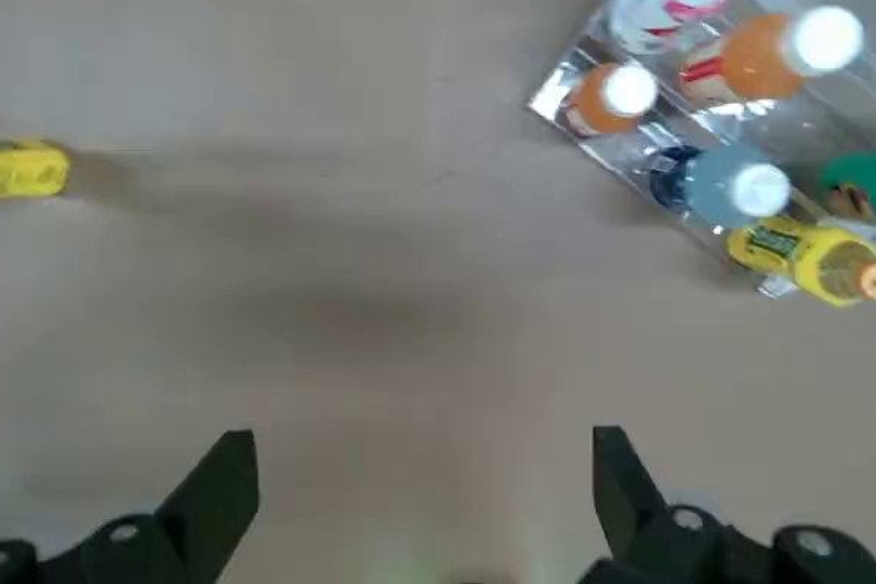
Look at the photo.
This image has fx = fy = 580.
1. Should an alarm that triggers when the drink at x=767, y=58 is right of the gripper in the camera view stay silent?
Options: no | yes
no
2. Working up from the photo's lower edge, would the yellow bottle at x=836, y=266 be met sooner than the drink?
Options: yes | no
yes
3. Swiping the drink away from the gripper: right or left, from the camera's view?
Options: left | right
right
